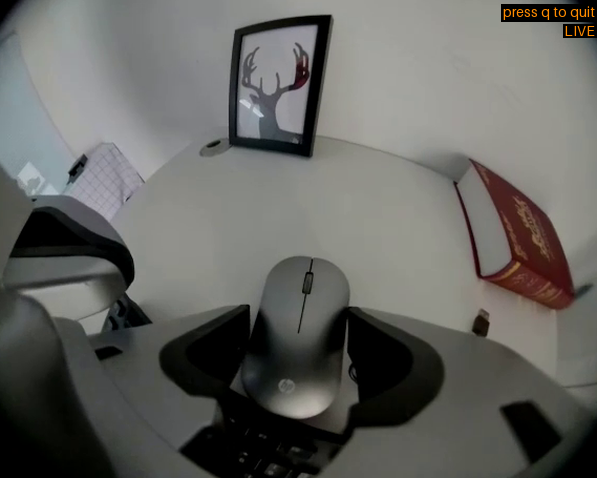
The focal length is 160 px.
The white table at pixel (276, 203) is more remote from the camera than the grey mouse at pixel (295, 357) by 9.5 centimetres.
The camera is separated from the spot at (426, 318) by 10.3 centimetres.
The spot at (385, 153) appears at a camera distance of 21.9 centimetres.
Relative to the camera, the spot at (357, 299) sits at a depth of 11.5 centimetres.
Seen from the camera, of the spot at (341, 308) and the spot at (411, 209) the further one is the spot at (411, 209).
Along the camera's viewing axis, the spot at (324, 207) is 16.3 centimetres out.
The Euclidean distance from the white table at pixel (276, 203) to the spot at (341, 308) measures 12.3 centimetres.
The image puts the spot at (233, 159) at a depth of 22.1 centimetres.
